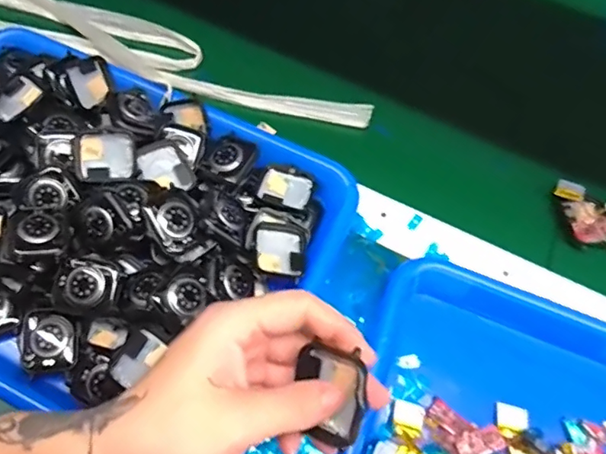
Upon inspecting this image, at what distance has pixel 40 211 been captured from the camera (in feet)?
1.08

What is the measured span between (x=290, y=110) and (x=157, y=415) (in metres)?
0.30

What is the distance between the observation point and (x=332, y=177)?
39.2 centimetres

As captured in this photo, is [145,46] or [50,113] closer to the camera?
[50,113]

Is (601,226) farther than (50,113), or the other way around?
(601,226)

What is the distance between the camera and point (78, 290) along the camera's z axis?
1.031 ft

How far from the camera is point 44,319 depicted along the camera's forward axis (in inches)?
12.65

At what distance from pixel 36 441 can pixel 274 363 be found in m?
0.12

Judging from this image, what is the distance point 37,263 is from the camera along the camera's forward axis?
1.036ft

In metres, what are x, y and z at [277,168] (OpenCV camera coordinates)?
(-0.022, -0.044, 0.399)

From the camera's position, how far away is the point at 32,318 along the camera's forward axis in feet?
1.06

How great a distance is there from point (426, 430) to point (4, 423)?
25.2cm

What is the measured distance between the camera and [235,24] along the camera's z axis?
4.163 feet

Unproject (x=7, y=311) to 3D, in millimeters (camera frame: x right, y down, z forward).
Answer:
(-201, 58, 331)

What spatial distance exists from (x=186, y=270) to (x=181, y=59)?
21.5cm

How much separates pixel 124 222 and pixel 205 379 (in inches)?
5.59

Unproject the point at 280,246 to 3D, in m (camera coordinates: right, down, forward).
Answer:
(-0.018, 0.014, 0.372)

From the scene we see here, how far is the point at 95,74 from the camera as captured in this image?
0.39 m

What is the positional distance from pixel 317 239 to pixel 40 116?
220 mm

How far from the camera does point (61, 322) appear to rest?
0.32 metres
